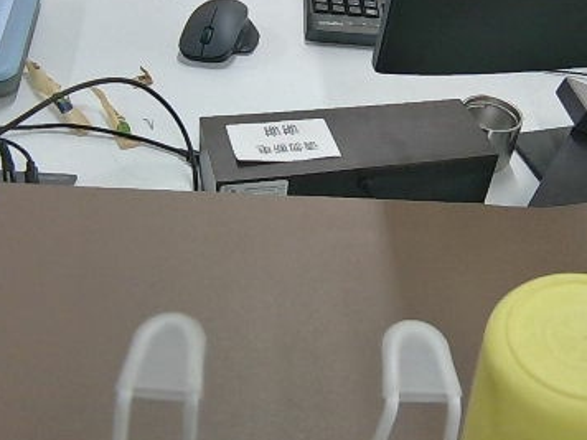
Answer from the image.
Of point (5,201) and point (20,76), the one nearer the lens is point (5,201).
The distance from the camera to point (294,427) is 368 mm.
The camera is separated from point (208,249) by 446 mm.
